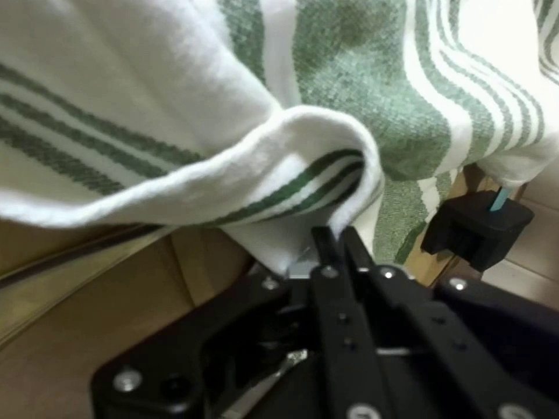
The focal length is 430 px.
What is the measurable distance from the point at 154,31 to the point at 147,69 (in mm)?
10

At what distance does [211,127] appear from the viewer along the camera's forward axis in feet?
0.379

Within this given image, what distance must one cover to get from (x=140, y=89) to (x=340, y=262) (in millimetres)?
79

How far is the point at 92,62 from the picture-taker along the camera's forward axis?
0.096 meters

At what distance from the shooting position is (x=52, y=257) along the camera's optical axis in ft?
0.437

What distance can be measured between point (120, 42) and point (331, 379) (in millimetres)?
83

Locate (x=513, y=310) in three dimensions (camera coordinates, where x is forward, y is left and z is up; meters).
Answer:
(0.111, -0.059, -0.025)

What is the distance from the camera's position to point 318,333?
9.5 centimetres

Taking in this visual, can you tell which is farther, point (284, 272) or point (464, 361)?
point (284, 272)

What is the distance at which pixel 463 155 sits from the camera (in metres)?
0.209

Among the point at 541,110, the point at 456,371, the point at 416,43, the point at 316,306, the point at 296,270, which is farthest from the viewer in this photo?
the point at 541,110

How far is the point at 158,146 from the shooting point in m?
0.114

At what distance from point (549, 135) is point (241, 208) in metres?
0.208

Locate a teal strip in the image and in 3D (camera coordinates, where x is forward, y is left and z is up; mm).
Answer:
(499, 199), at (361, -179, 8)

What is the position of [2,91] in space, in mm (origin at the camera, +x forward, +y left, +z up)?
(97, 65, 28)

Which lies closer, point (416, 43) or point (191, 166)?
point (191, 166)

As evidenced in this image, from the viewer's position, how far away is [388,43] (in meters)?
0.170

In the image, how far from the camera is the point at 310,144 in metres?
0.134
